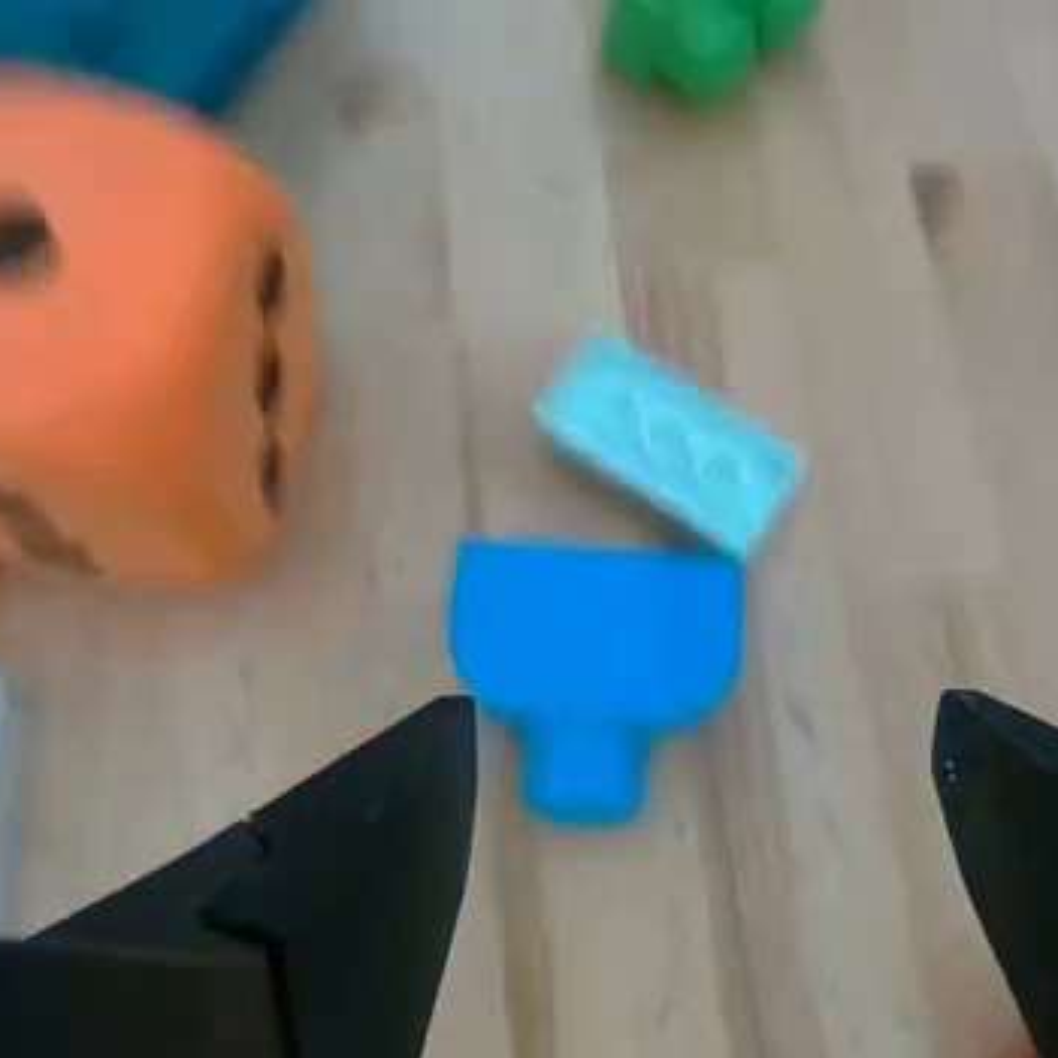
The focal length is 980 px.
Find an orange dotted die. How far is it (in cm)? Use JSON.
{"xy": [43, 318], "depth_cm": 17.0}
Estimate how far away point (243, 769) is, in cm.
22.4
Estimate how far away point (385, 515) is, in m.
0.247
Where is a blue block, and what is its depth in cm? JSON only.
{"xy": [600, 654], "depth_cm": 20.8}
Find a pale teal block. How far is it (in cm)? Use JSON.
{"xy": [666, 445], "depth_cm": 24.7}
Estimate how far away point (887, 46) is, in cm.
31.5
